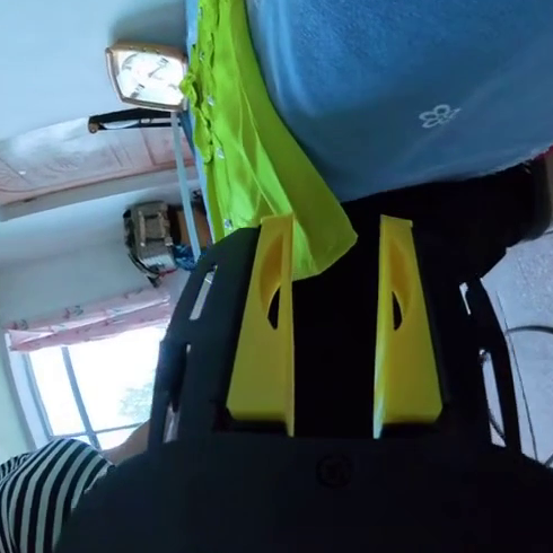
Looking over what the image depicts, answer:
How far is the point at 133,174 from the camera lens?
245.6 centimetres

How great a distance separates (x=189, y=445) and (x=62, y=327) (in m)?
4.149

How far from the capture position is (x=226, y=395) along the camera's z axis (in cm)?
6.9

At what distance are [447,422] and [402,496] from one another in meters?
0.021

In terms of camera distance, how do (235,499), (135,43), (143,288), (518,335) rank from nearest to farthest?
(235,499) → (518,335) → (135,43) → (143,288)

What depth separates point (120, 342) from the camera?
3603mm

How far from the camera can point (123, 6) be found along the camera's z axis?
0.837 metres

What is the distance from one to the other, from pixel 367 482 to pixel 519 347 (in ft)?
2.696

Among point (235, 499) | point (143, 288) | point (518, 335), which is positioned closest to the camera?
point (235, 499)

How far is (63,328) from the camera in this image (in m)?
3.334

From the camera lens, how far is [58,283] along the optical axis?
3.312 m

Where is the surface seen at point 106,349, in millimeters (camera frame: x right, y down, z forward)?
(-2057, 908, 3590)

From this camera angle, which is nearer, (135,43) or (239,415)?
(239,415)

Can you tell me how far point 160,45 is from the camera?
102.5cm

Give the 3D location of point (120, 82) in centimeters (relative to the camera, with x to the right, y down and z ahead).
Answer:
(-76.0, -83.6, 120.7)

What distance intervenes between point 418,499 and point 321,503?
0.016 m

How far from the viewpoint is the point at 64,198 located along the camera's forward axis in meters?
2.386

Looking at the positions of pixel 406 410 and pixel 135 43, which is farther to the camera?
pixel 135 43

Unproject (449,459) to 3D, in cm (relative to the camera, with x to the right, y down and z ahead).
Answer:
(2.9, 3.4, 4.6)

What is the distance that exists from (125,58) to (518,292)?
158.7 centimetres

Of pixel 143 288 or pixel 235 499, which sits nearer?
pixel 235 499

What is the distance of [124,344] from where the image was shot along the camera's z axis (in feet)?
11.842

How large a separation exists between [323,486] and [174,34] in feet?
4.896
